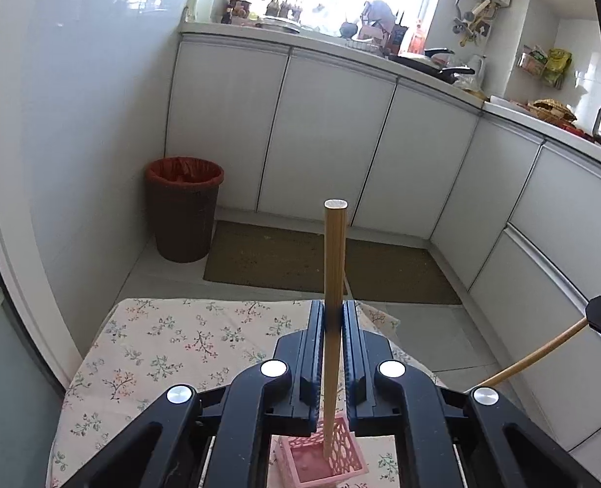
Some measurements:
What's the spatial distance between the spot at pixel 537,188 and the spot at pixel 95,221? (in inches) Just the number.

49.3

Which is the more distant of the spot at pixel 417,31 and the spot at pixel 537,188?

spot at pixel 417,31

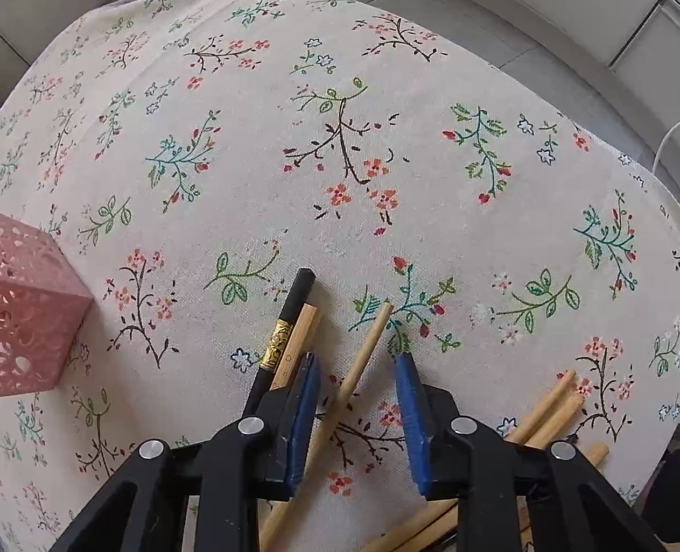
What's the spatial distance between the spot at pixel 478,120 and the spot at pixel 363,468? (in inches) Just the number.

6.5

